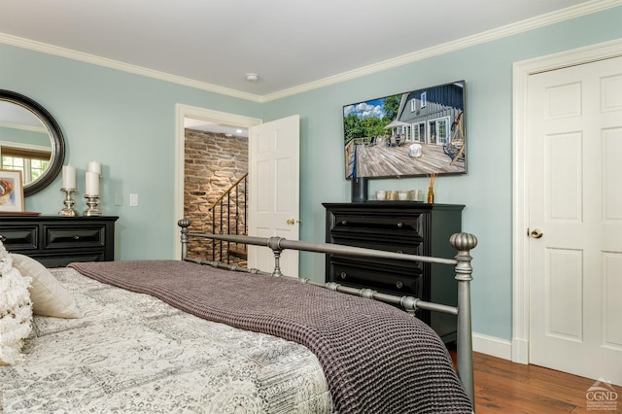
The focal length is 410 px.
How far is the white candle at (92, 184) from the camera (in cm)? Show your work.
Opposite edges: (92, 171), (91, 197)
Actual span ≈ 21.6 cm
Span in pixels = sqrt((92 - 91)^2 + (197 - 171)^2) = 26 px
Distance = focal length * actual span / span in pixels = 410 * 21.6 / 26 = 340.6 cm
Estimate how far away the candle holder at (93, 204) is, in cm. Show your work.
Opposite edges: (92, 196), (92, 216)
Actual span ≈ 17.2 cm
Span in pixels = 216 - 196 = 20 px
Distance = focal length * actual span / span in pixels = 410 * 17.2 / 20 = 352.6 cm
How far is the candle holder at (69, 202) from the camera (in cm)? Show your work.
Opposite edges: (67, 189), (67, 216)
Actual span ≈ 22.6 cm
Span in pixels = 216 - 189 = 27 px
Distance = focal length * actual span / span in pixels = 410 * 22.6 / 27 = 343.2 cm
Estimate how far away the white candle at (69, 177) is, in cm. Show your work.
Opposite edges: (69, 165), (68, 190)
Actual span ≈ 21.0 cm
Span in pixels = sqrt((69 - 68)^2 + (190 - 165)^2) = 25 px
Distance = focal length * actual span / span in pixels = 410 * 21.0 / 25 = 344.4 cm
